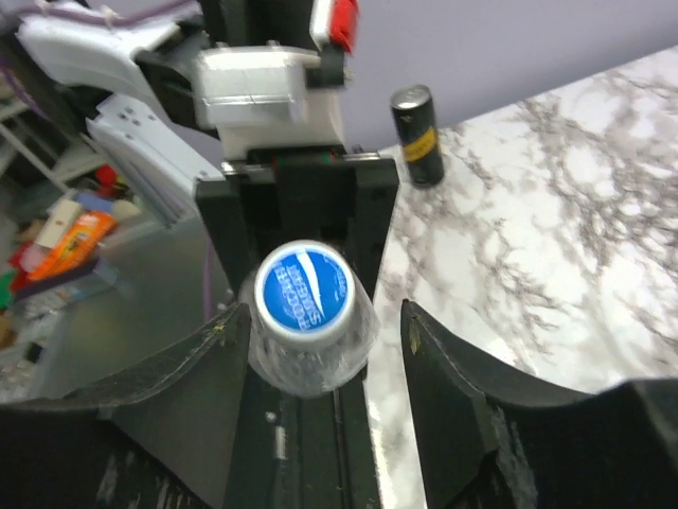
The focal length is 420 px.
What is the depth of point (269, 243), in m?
0.245
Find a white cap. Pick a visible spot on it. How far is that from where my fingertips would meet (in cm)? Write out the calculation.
Where the fingertips would meet: at (324, 311), depth ≈ 14.9 cm
White cap: at (304, 283), depth ≈ 12.0 cm
Forward = object depth − fingertip depth = 12.0 − 14.9 = -2.9 cm
Right of the fingertips ≈ -0.5 cm
Down from the fingertips ≈ -1.2 cm
Distance = √(forward² + right² + down²) = √((-2.9)² + (-0.5)² + (-1.2)²) = 3.2 cm
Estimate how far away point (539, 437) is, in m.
0.049
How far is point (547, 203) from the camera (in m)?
0.544
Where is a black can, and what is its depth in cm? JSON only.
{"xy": [413, 110], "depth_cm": 53.2}
